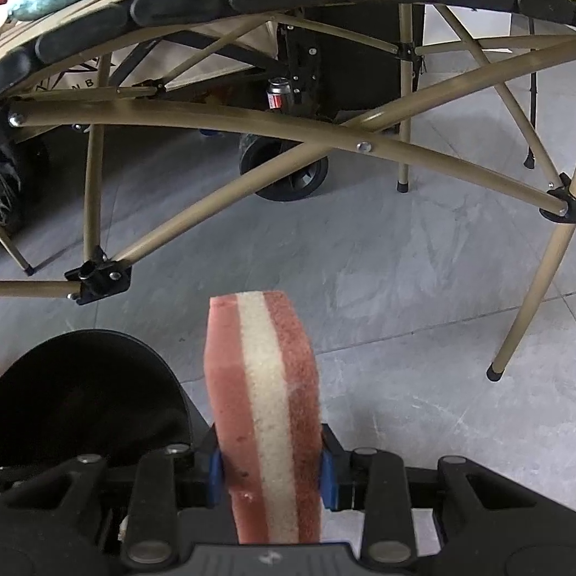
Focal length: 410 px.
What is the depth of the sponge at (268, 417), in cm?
11.0
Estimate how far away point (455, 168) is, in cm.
23.0
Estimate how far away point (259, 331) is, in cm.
11.7
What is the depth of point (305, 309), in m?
0.630
